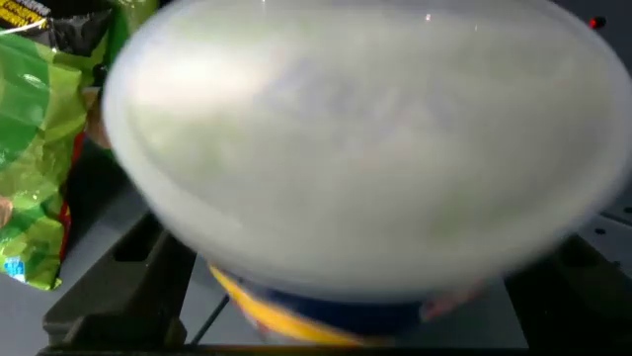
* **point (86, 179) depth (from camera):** 30 cm
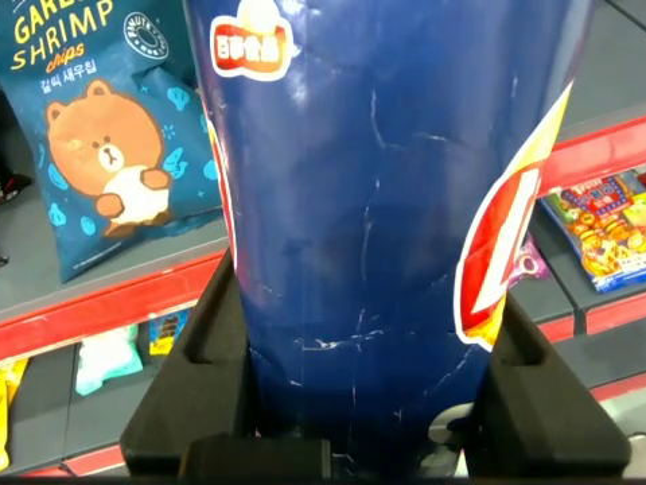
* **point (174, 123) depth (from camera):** 31 cm
